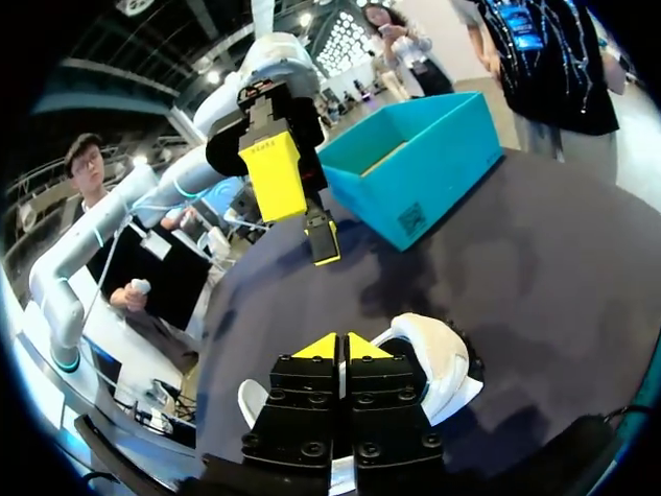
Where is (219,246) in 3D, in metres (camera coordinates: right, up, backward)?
(-2.017, 0.029, -3.650)

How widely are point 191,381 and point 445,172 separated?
3137 mm

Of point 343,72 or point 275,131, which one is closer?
point 275,131

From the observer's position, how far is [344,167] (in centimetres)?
60.8

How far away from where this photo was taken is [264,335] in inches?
16.53

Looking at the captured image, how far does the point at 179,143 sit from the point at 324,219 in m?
7.986

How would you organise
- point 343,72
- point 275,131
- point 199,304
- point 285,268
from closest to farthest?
point 275,131 < point 285,268 < point 199,304 < point 343,72

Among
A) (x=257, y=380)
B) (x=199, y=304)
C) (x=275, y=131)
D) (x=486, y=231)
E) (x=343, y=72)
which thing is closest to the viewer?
(x=275, y=131)

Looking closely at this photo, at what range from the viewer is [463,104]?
0.246 meters

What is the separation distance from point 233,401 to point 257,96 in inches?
19.19

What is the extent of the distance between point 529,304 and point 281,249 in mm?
620

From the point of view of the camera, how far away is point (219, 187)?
109.38 inches

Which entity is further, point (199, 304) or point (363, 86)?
point (363, 86)

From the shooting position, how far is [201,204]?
4202mm

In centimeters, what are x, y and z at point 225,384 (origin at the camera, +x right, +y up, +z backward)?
(-24.4, -30.5, -38.5)

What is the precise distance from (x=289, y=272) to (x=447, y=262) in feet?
1.196

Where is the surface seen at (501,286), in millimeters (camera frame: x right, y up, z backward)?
(196, -44, -194)

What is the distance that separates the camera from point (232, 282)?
76.5cm

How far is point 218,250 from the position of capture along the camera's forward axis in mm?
3573

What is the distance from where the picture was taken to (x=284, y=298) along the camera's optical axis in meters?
0.464

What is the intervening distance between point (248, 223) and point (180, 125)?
571.0cm

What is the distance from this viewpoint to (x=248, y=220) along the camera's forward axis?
2.569 m
